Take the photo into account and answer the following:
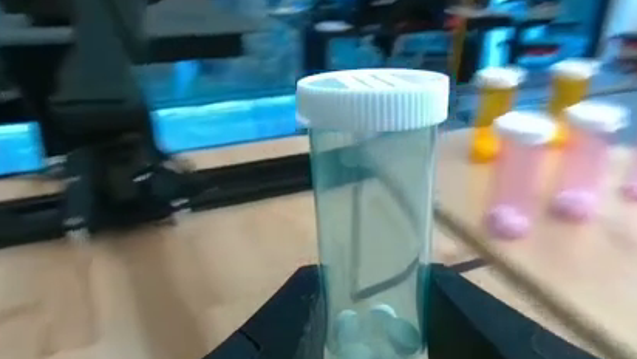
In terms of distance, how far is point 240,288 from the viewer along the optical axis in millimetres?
458

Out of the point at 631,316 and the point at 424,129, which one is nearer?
the point at 424,129

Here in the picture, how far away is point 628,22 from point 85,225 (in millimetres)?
5174

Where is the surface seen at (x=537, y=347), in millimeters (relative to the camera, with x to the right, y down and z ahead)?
(30, 23, 67)

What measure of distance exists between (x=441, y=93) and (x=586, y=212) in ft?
0.80

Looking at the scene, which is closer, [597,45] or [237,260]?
[237,260]

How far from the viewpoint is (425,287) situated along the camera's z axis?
0.310 ft

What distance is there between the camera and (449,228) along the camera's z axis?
0.29 meters

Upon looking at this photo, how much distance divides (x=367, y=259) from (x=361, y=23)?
7.273ft

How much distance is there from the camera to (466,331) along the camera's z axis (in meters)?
0.07

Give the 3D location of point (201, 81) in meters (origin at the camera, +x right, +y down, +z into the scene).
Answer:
(-0.844, -0.710, 3.690)

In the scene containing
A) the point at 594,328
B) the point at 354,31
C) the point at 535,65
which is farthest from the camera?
the point at 535,65

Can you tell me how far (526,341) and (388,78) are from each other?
4.8 centimetres

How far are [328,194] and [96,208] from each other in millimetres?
505

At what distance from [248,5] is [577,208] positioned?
3708mm

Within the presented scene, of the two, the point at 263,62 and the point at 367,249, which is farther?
the point at 263,62

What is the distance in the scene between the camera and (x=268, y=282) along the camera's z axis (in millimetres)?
468

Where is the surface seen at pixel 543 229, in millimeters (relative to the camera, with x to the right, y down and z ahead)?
(124, 28, 272)

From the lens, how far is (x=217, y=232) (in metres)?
0.55

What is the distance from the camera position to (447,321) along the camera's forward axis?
0.08 metres

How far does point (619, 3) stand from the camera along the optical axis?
4388 millimetres

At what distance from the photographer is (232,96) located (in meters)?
3.75

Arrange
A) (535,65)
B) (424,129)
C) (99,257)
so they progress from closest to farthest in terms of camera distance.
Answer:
(424,129) → (99,257) → (535,65)
